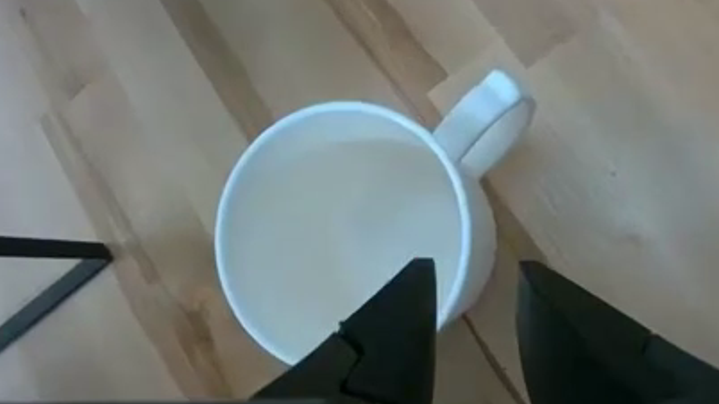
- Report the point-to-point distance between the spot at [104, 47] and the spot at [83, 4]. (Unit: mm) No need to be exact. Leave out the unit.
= 33
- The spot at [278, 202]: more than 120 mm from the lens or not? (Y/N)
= Y
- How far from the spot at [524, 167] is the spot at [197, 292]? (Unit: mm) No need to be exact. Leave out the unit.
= 177
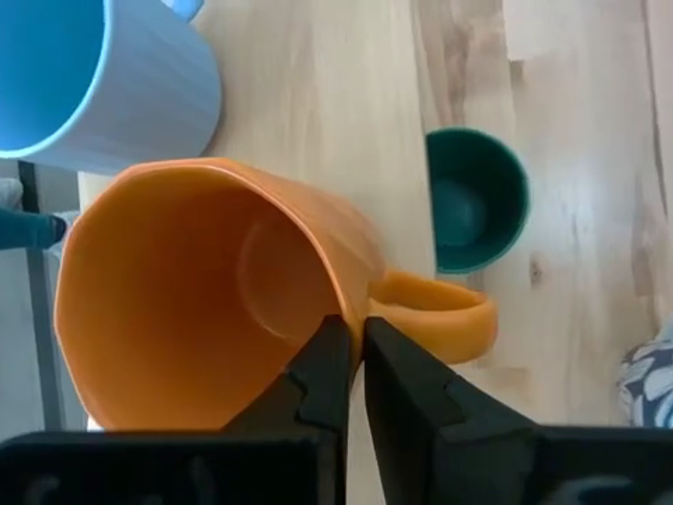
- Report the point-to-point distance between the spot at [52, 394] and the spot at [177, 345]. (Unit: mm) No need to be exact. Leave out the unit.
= 1615
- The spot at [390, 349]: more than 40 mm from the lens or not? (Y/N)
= Y
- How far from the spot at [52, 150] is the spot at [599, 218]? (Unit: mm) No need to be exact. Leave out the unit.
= 331
